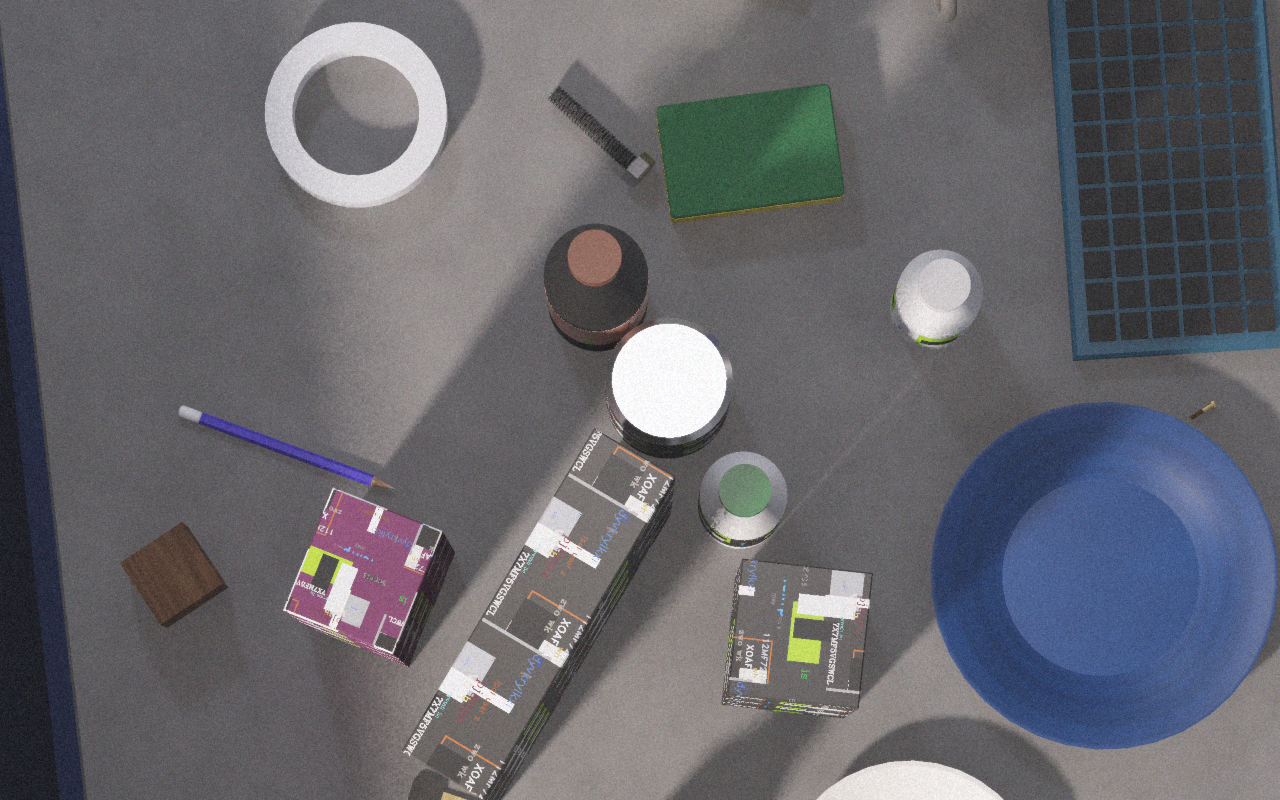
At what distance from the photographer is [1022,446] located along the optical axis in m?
2.98

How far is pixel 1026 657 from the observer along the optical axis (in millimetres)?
2980

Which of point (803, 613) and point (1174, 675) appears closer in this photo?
point (803, 613)

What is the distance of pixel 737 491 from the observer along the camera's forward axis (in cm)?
285.8

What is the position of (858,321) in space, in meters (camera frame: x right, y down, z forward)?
(0.131, -0.047, 3.005)

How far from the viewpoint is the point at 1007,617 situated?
2.98 m

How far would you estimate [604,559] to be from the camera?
8.816 feet

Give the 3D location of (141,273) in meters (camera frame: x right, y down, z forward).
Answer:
(-0.299, -0.076, 3.007)

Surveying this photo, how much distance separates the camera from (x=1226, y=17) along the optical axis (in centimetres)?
300.6

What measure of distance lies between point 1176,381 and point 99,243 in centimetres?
65.1

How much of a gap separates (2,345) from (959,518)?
1.06m

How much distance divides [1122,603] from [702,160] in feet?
1.19

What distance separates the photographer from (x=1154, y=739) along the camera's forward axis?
2958mm

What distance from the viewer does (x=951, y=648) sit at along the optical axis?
9.721 feet

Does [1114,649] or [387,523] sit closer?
[387,523]

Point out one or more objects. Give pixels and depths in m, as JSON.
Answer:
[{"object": "block", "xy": [173, 575], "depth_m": 2.947}, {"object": "pencil", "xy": [281, 447], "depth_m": 2.991}]

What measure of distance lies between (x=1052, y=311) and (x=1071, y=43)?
16.1cm
